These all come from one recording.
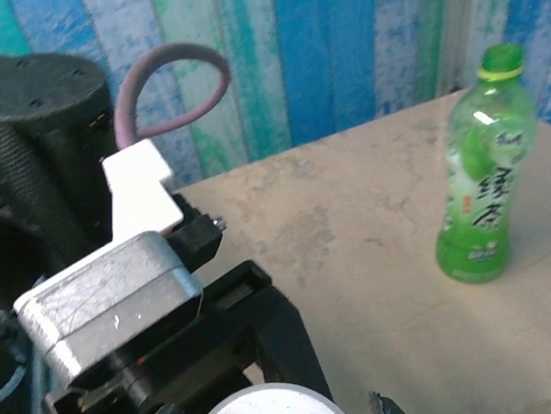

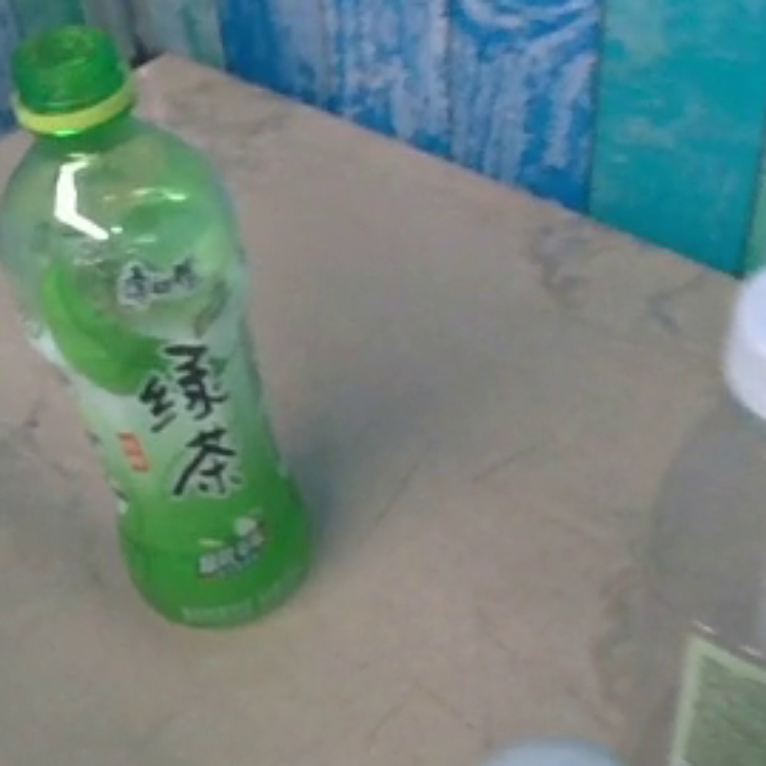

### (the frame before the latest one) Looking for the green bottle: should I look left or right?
Right.

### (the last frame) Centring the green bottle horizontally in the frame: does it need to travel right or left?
Right.

